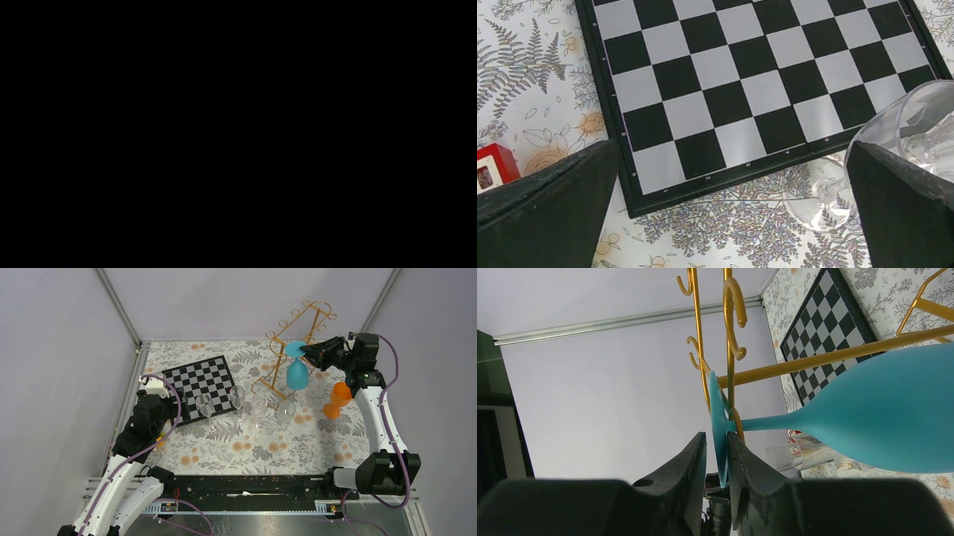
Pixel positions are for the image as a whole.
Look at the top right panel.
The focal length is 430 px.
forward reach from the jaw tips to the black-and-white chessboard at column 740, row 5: 24.8 centimetres
